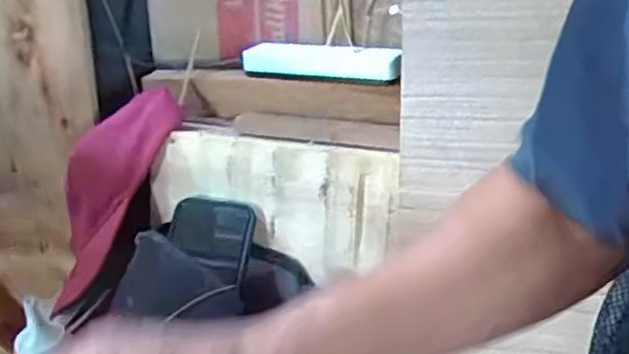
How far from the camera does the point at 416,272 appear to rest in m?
0.329

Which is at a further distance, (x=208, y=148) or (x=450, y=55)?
(x=208, y=148)

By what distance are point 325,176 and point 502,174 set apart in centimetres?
26.2

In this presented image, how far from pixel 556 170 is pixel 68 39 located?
62.5 centimetres

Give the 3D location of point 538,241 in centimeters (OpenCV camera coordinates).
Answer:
(11.8, 3.4, 33.4)

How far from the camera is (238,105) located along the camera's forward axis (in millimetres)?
688

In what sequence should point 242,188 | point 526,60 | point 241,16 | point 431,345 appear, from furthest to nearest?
point 241,16, point 242,188, point 526,60, point 431,345

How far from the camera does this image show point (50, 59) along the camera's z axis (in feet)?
2.471

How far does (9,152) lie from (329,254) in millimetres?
441

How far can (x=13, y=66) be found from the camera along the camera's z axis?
75.8 centimetres

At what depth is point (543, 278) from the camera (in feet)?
1.100

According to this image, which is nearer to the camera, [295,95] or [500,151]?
[500,151]

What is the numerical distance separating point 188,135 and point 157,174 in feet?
0.173

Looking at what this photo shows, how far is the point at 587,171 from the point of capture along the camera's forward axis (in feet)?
0.946

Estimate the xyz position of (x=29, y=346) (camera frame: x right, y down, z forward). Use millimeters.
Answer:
(-213, 127, 473)

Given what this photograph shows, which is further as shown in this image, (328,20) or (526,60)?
(328,20)

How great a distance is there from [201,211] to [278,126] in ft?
0.375

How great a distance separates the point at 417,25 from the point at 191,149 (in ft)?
0.837

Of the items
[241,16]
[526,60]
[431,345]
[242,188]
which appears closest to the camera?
[431,345]

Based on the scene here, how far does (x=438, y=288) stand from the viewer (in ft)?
1.076

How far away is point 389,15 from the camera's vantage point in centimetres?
71.8

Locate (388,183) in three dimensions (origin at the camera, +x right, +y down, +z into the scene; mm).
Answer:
(68, 6, 587)

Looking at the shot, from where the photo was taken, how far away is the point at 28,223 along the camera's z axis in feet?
2.717
